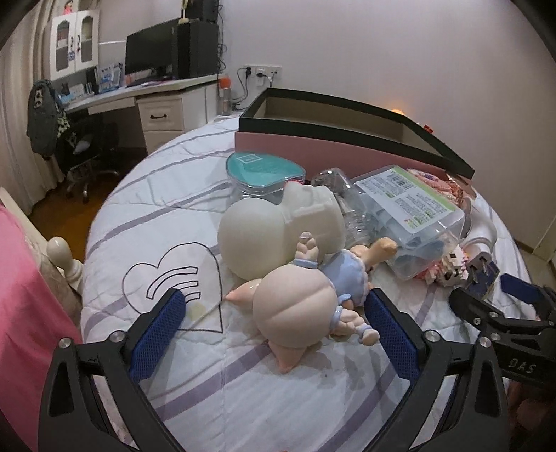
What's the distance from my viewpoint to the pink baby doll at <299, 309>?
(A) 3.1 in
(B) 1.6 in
(A)
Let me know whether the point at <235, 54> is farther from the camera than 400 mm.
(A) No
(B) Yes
(B)
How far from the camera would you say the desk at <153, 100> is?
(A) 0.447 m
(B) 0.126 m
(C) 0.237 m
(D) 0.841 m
(D)
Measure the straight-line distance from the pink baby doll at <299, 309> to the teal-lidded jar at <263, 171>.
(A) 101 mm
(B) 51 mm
(A)
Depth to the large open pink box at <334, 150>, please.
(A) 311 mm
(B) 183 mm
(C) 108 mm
(B)
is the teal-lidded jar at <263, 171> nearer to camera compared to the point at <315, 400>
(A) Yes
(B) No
(B)
